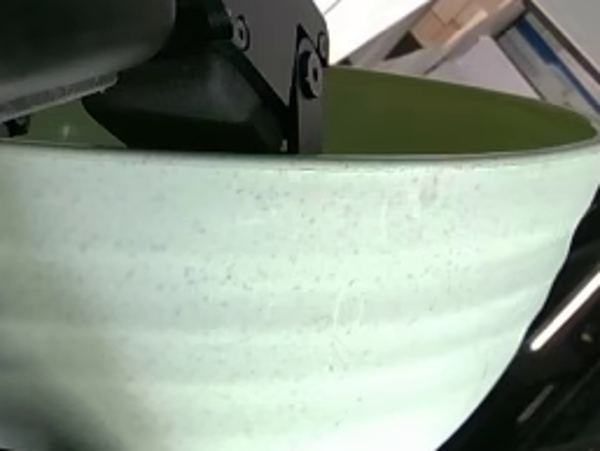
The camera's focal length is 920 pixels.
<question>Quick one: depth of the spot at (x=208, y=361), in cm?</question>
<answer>13.6 centimetres</answer>
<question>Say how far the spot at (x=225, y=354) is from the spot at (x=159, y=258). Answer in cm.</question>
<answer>2.0 centimetres</answer>
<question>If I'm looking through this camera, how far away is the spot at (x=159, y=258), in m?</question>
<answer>0.125 metres</answer>
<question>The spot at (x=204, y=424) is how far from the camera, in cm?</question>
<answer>14.2 centimetres</answer>
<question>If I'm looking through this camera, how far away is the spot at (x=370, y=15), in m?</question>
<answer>1.508 metres</answer>
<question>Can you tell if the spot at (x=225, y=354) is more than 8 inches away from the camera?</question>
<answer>no</answer>
